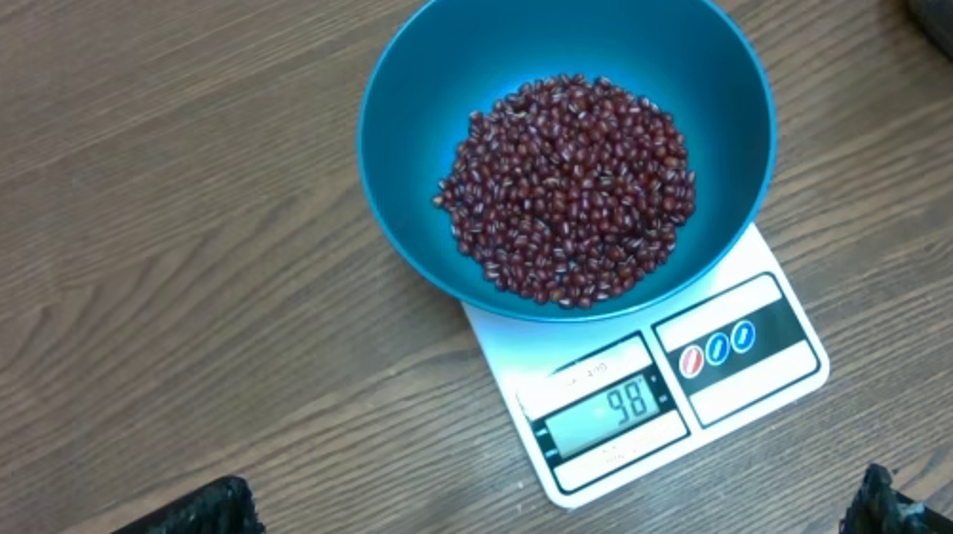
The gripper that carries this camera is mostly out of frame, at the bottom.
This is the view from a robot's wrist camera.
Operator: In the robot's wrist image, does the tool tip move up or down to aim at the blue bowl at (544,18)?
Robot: up
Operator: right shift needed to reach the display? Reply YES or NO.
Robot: YES
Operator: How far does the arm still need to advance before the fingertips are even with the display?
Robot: 6.8 inches
